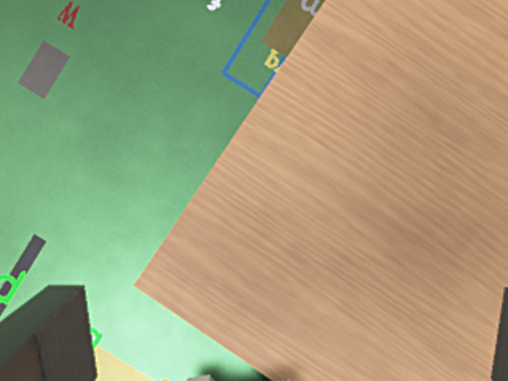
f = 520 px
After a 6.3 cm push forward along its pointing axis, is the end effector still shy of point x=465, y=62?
Yes
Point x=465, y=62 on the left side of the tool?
No
